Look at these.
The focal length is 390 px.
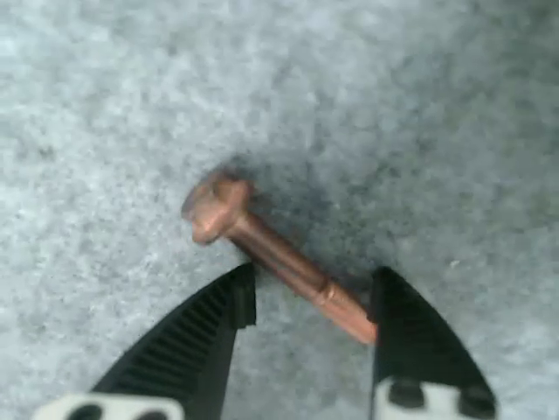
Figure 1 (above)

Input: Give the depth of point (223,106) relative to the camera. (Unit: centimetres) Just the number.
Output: 10
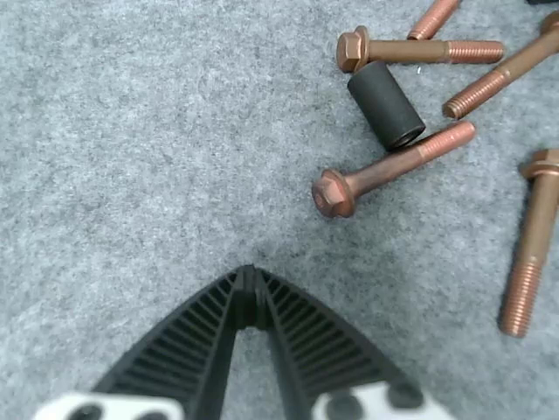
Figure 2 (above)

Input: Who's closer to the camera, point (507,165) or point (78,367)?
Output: point (78,367)
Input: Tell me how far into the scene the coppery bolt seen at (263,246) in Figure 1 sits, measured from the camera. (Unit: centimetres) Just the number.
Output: 10
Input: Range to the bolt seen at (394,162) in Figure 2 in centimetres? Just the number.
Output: 16
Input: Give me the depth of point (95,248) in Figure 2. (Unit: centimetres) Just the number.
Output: 16
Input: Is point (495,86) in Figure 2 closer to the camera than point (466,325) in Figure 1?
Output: Nope
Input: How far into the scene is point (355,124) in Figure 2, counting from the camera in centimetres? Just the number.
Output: 17
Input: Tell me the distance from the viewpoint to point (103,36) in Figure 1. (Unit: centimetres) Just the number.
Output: 9
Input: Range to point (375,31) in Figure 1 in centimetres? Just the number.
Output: 9
